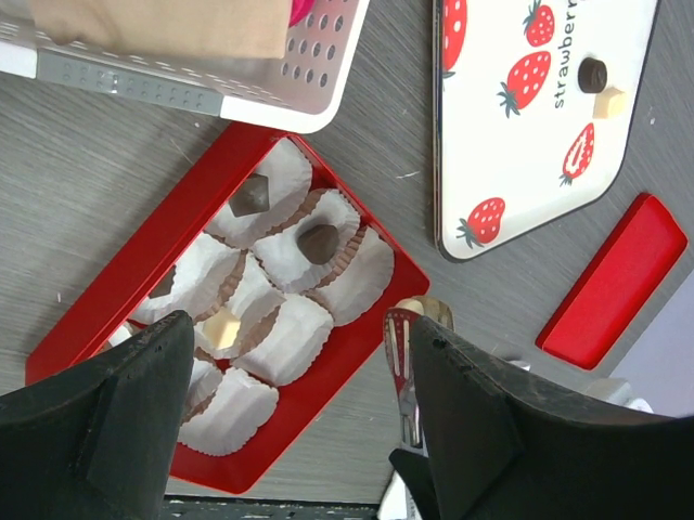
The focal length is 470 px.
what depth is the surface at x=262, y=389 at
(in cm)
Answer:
Depth: 40.6 cm.
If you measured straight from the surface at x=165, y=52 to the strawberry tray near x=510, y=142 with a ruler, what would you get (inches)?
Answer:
Looks like 13.6 in.
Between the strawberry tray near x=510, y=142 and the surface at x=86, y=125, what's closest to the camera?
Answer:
the surface at x=86, y=125
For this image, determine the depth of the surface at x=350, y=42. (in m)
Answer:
Depth: 0.244 m.
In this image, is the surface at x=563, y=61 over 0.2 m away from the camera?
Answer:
yes
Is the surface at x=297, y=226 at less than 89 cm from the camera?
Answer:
yes
